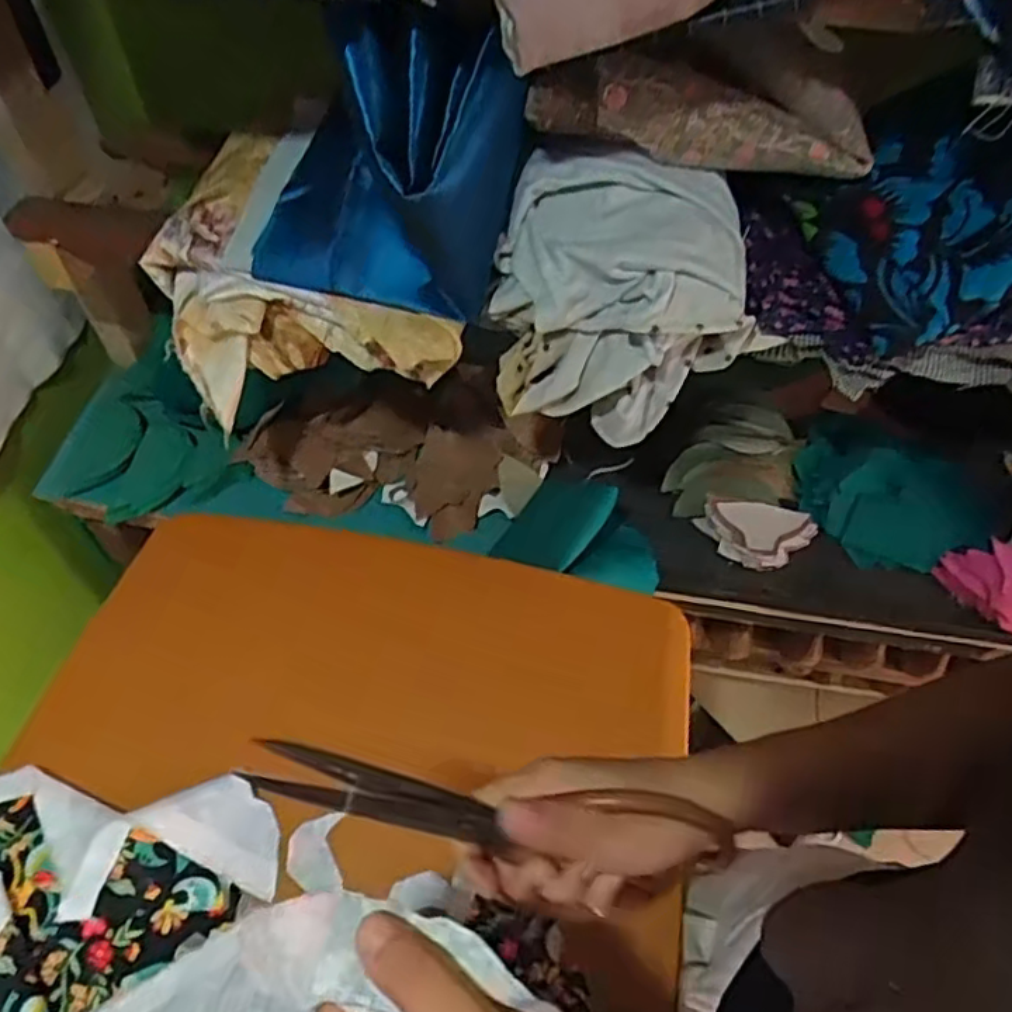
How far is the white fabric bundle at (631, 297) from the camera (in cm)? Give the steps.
Opposite edges: (628, 150), (628, 447)
Physical size ≈ 23.1 cm
Apparent size = 447 − 150 = 297 px
Focal length ≈ 790 px
Distance = focal length × physical size / apparent size = 790 × 23.1 / 297 = 61.4 cm
